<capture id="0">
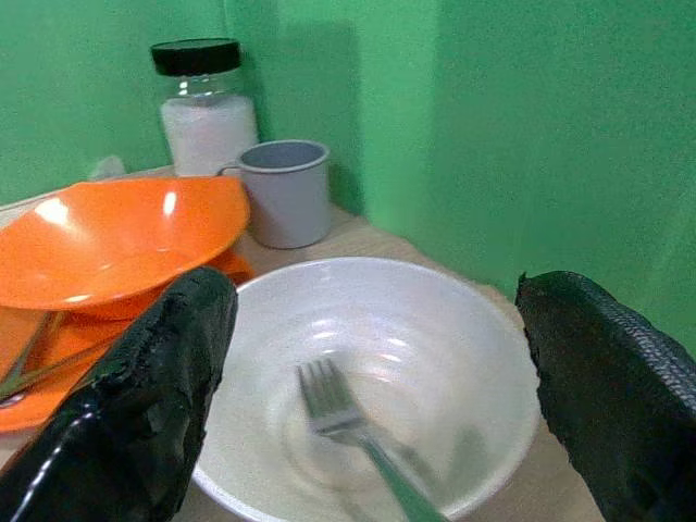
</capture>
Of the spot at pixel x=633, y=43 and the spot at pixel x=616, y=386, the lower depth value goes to the spot at pixel x=616, y=386.
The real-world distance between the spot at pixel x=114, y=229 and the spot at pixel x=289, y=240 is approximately six inches.
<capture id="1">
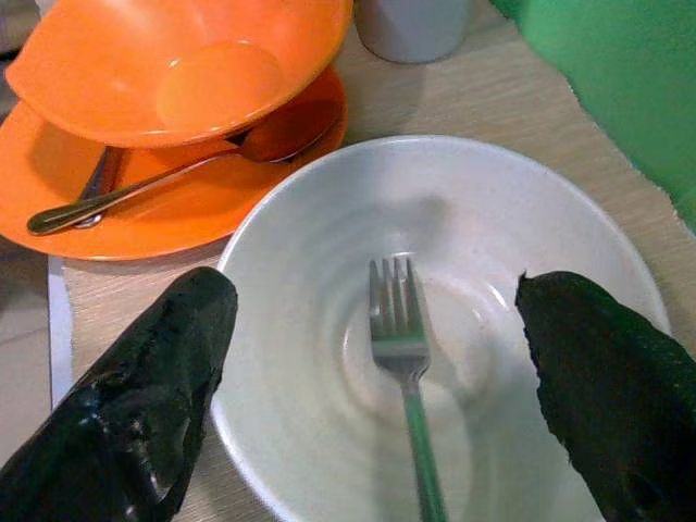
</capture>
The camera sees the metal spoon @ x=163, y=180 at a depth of nine inches.
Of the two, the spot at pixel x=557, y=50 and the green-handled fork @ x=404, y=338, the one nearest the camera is the green-handled fork @ x=404, y=338.
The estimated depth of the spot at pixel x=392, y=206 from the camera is eight inches.
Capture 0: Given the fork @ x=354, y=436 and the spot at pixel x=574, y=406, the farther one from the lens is the fork @ x=354, y=436.
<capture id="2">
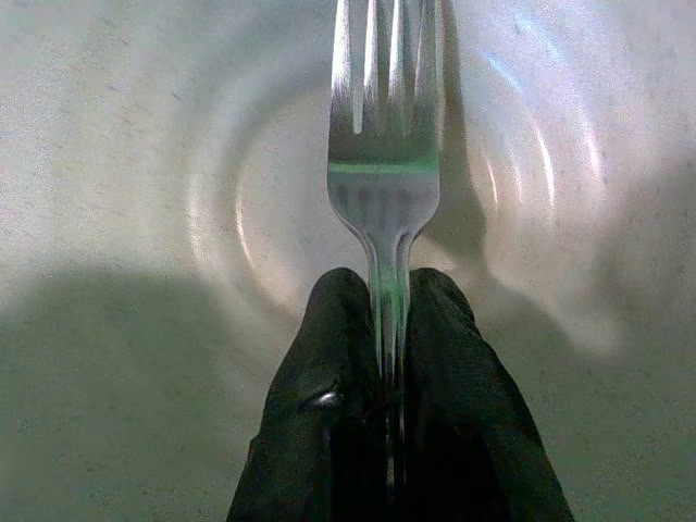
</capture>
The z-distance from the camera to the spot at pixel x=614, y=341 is five inches.
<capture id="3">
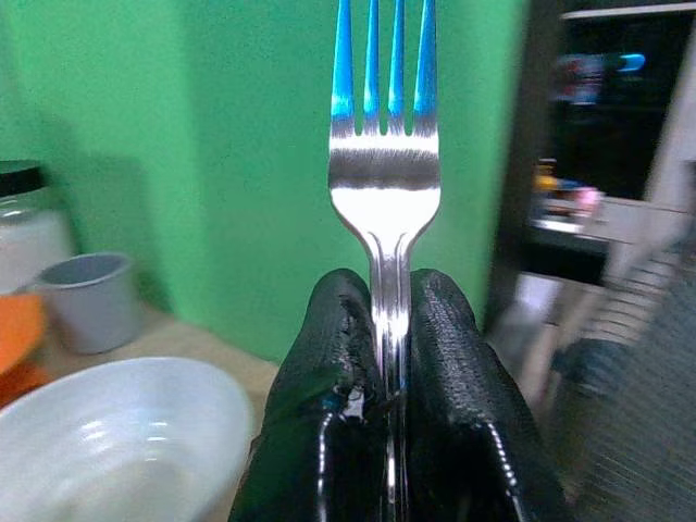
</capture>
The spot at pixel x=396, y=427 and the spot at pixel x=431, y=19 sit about four inches from each other.
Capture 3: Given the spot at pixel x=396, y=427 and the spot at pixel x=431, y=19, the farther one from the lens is the spot at pixel x=431, y=19.
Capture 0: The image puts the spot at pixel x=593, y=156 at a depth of nine inches.
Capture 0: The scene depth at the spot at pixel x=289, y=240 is fifteen inches.
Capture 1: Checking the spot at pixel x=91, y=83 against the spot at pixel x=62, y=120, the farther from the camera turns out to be the spot at pixel x=91, y=83.
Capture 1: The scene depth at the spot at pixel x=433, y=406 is seven inches.
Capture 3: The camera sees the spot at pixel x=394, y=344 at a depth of three inches.
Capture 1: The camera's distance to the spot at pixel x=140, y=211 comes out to nine inches.
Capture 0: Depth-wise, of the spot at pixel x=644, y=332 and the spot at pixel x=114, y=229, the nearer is the spot at pixel x=644, y=332.
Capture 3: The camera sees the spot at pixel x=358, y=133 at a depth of four inches.
